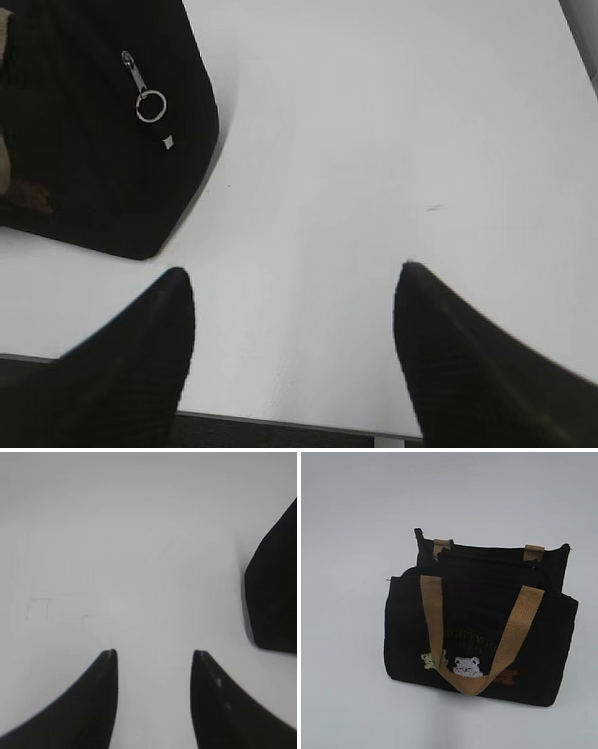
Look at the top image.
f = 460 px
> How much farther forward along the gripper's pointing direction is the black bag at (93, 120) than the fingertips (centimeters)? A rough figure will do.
around 21 cm
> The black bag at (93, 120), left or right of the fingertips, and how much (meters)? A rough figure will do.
left by 0.13 m
